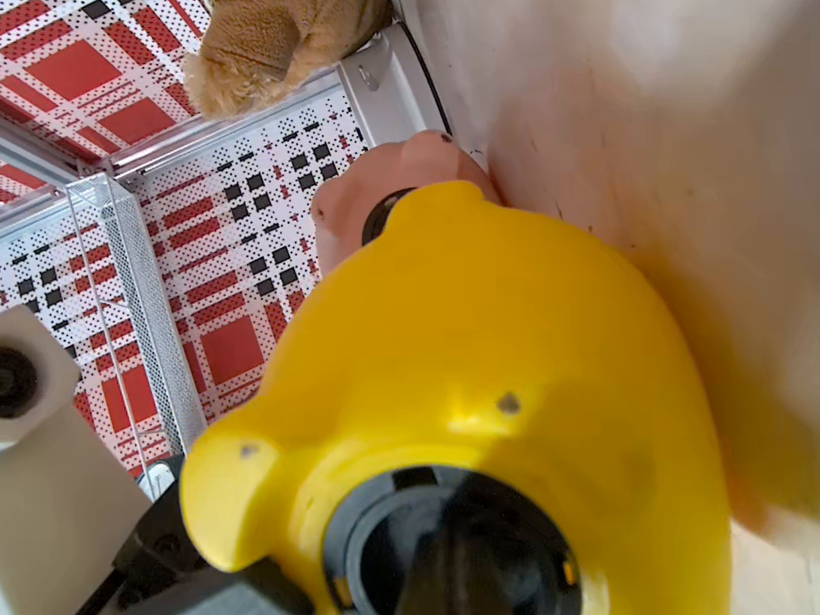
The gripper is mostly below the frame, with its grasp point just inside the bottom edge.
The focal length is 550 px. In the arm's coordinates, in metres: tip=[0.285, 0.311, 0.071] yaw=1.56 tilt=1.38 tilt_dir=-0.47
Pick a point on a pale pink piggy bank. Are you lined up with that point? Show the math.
Pale pink piggy bank: pixel (353, 204)
Where the gripper would land if it went straight down: (450, 576)
Gap right in the picture ≈ -0.091 m
Gap up in the picture ≈ -0.155 m (as if seen from straight overhead; perspective puts the point's pixel above the landing spot)
Picture right, in the arm's axes = (cos(yaw), sin(yaw)) = (cos(1.56), sin(1.56)) = (0.011, 1.000)
Picture up, in the arm's axes = (-sin(yaw), cos(yaw)) = (-1.000, 0.011)
Move = gap right × picture right + gap up × picture up = -0.091 × (0.011, 1.000) + (-0.155) × (-1.000, 0.011) = (0.154, -0.093) m
Goal = tip + move = (0.285, 0.311) + (0.154, -0.093) = (0.439, 0.218) m
Length of the move = √(0.154² + (-0.093)²) = 0.180 m
Lined up (within 0.02 m)? 0.180 ≥ 0.02, so no
